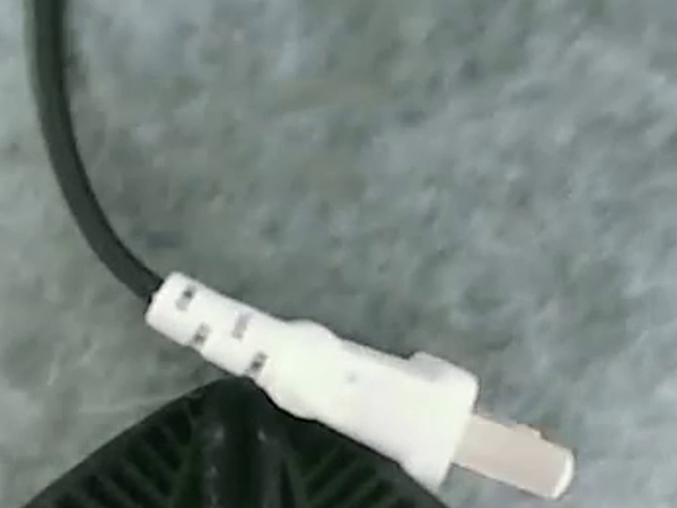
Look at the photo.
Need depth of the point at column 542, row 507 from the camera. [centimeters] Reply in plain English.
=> The camera is 13.1 cm from the point at column 542, row 507.
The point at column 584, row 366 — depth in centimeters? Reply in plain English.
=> It's about 12.6 cm away.
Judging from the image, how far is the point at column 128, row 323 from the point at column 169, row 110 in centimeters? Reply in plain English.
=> Just about 2.9 cm.
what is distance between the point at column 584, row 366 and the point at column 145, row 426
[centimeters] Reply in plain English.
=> About 6.2 cm apart.
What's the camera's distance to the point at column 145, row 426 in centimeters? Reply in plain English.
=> Its depth is about 11.2 cm.
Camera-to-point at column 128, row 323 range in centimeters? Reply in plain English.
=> The point at column 128, row 323 sits about 11.6 cm away.
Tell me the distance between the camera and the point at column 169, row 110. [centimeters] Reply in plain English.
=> The depth is 11.0 cm.
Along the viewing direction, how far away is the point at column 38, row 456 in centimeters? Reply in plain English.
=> Somewhere near 11.9 cm.
